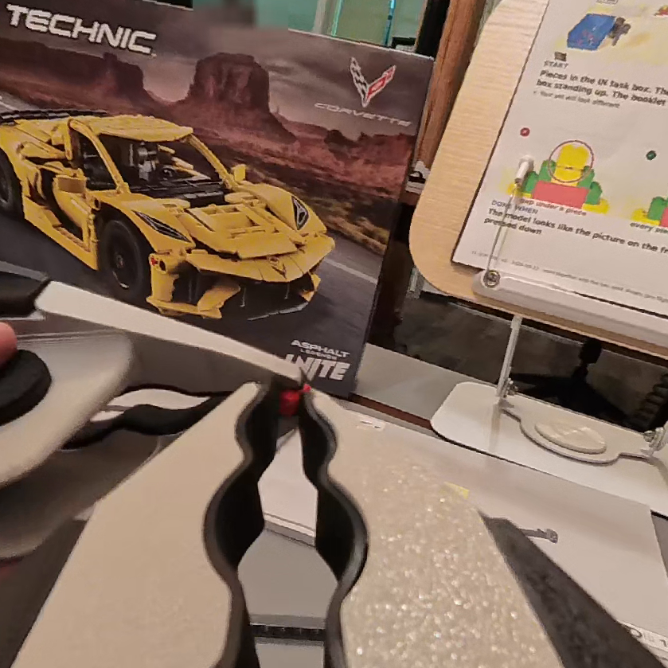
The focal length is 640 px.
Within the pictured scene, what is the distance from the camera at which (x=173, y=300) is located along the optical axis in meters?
0.567

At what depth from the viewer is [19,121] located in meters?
0.549

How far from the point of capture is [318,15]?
4.288 meters

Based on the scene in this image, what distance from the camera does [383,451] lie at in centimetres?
11.1

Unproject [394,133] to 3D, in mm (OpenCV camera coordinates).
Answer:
(42, -139, 520)

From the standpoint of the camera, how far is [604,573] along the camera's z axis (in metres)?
0.382

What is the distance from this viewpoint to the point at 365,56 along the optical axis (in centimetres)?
51.2

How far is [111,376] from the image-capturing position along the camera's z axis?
14.4cm

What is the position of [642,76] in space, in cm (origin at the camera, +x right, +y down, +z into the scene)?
(20.9, -16.6, 50.2)

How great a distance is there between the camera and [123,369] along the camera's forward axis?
0.477 ft

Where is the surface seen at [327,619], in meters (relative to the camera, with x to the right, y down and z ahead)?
(-0.001, 0.036, 0.075)

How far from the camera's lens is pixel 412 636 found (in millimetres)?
72
